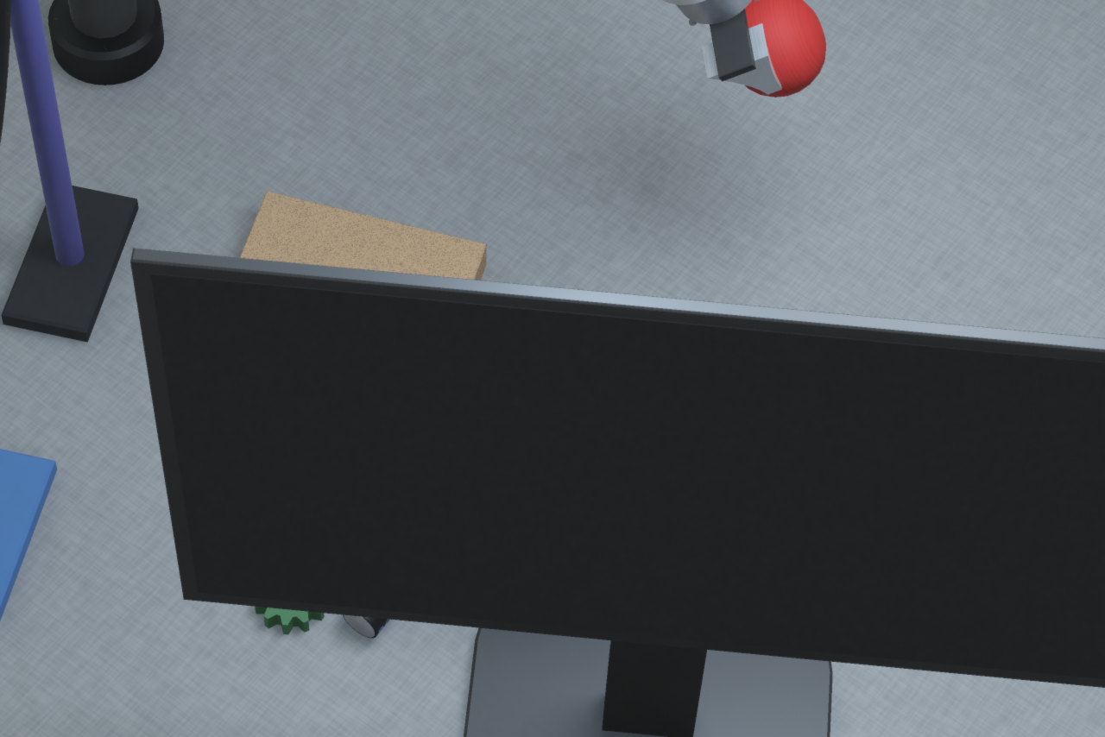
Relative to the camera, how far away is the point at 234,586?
163.6 cm

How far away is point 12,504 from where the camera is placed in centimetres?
183.5

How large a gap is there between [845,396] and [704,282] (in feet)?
1.804

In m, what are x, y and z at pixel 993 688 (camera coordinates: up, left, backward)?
(-0.196, -0.271, -1.802)

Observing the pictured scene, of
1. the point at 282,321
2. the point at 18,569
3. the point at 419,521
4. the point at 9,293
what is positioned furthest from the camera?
the point at 9,293

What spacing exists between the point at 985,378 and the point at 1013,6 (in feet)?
2.509

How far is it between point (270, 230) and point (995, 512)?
63.1cm

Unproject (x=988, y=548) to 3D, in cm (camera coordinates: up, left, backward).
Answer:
(-9.4, -22.7, -152.5)

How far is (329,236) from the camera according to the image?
194.1 cm

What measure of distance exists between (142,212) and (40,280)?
0.300ft

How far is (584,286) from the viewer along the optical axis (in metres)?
1.956

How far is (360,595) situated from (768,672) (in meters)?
0.294

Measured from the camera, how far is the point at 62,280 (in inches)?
75.89

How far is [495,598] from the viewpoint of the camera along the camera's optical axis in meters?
1.620

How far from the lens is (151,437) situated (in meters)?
1.882

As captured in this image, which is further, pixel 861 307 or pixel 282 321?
pixel 861 307

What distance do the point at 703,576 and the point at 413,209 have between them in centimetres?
49.6

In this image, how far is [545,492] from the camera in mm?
1519

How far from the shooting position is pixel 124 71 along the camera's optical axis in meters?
2.023

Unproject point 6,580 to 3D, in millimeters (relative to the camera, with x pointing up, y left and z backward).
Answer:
(-130, 336, -1806)

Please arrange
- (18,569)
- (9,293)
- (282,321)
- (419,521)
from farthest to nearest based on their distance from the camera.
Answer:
(9,293), (18,569), (419,521), (282,321)

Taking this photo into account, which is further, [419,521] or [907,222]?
[907,222]

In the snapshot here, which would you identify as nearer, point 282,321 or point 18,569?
point 282,321
